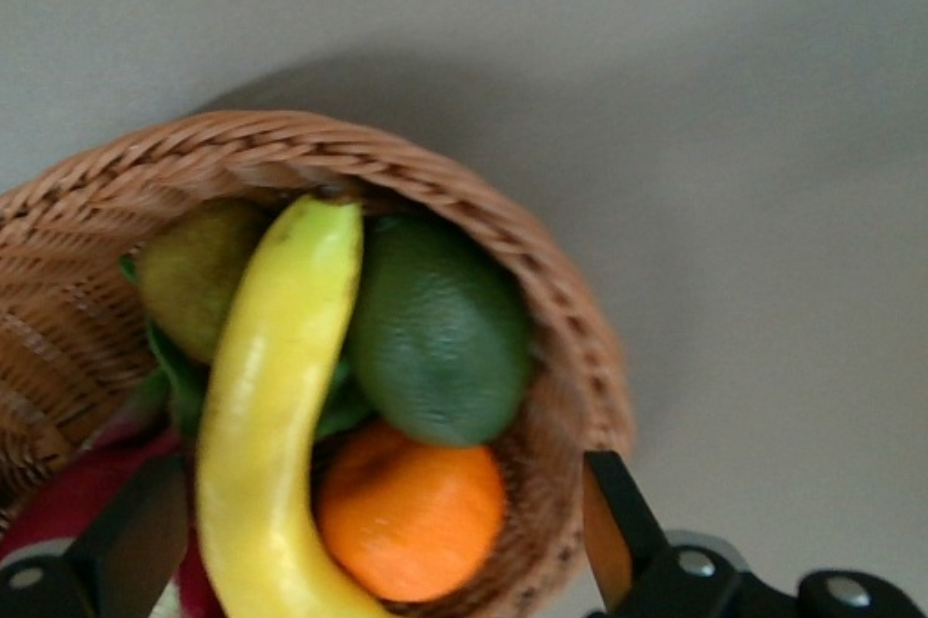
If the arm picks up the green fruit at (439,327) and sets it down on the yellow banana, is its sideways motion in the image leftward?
yes
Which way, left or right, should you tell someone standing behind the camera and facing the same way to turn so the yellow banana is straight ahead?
left
